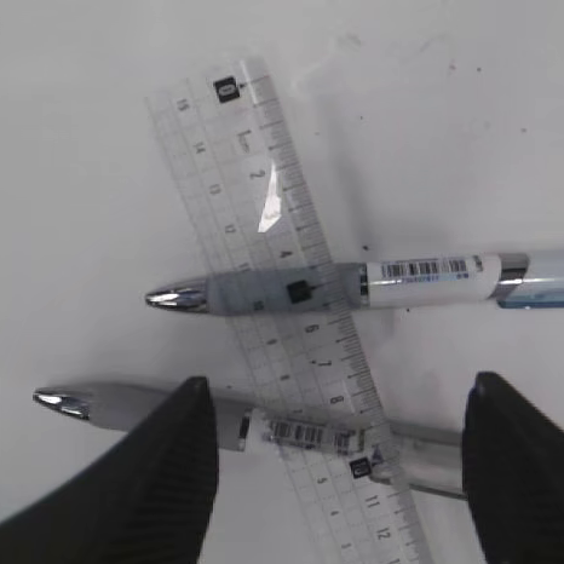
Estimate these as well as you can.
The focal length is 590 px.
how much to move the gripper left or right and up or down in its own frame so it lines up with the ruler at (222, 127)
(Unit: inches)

Left: 1.0 in / up: 1.8 in.

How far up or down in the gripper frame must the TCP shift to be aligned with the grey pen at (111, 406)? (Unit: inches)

Down: 0.9 in.

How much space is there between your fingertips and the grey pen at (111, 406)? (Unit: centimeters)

6.8 cm.

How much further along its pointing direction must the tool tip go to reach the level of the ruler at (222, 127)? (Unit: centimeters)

4.1 cm.

